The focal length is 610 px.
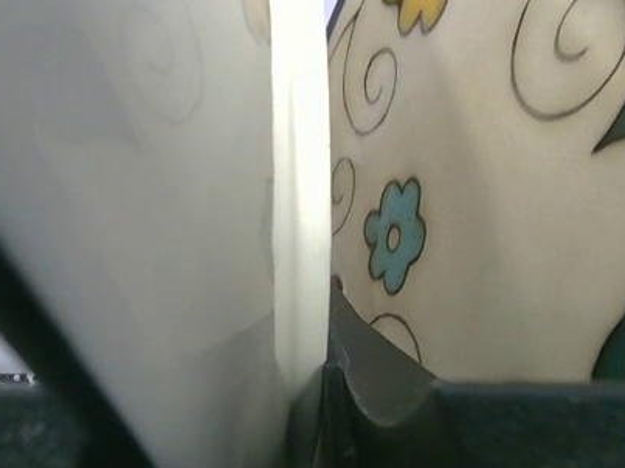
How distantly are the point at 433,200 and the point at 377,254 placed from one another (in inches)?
1.38

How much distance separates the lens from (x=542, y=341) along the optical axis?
0.393 ft

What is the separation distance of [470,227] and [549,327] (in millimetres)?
36

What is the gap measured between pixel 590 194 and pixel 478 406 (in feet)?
0.297

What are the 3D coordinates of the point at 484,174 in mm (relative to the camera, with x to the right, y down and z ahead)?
(41, -14, 145)

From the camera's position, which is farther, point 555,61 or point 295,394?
point 555,61

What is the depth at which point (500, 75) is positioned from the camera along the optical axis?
144 mm

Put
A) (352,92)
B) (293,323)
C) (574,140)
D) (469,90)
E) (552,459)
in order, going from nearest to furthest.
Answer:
1. (552,459)
2. (293,323)
3. (574,140)
4. (469,90)
5. (352,92)

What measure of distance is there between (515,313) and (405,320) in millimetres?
47

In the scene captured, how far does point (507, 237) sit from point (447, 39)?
66 mm

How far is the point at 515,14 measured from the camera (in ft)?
0.463

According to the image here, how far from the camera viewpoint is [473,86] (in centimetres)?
15.4

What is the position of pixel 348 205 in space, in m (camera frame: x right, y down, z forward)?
(0.013, -0.011, 0.223)

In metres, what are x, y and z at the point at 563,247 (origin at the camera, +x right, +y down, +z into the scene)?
(0.048, 0.002, 0.118)

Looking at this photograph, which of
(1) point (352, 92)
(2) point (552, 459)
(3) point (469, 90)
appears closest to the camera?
(2) point (552, 459)

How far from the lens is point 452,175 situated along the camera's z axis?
15.9 cm

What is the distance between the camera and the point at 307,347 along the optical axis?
0.317ft

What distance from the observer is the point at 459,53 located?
6.40 inches

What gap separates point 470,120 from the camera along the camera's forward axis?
154 millimetres

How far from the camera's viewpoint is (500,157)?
5.54 inches

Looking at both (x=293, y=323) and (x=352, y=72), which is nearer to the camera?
(x=293, y=323)

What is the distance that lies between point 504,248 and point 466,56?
0.056 metres

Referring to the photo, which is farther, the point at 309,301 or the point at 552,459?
the point at 309,301
